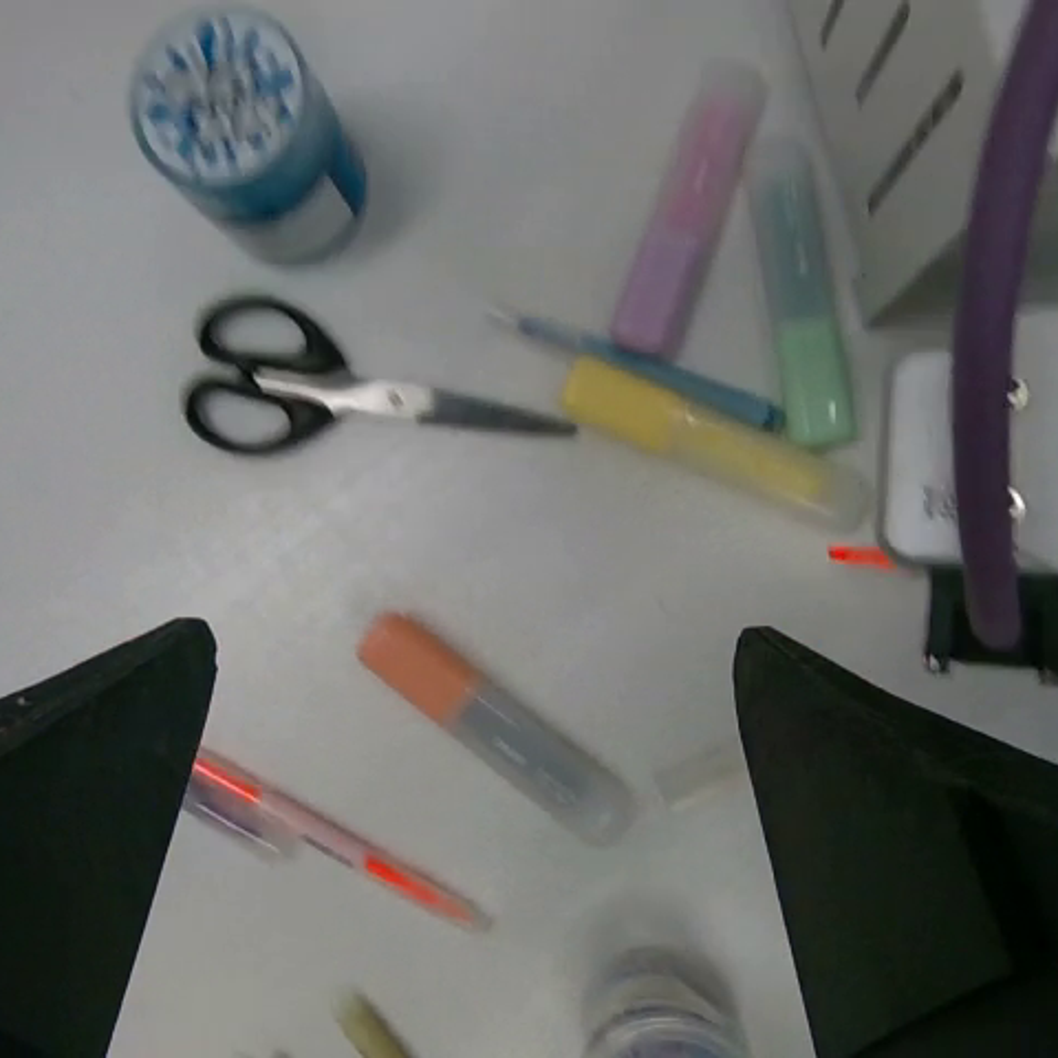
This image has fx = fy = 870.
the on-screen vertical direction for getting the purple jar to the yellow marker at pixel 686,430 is up
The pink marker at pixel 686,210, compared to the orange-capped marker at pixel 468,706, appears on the right side in the image.
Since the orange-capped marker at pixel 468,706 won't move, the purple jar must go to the left in the image to meet it.
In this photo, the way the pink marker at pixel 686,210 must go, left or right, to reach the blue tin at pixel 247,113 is left.
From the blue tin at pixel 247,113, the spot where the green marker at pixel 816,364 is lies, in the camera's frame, 198 mm to the right, 79 mm down and 23 mm forward.
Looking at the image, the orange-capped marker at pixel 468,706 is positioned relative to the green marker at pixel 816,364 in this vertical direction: down.
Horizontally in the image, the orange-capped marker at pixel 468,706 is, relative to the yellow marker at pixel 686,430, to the left.
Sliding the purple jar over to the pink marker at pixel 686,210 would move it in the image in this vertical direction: up.
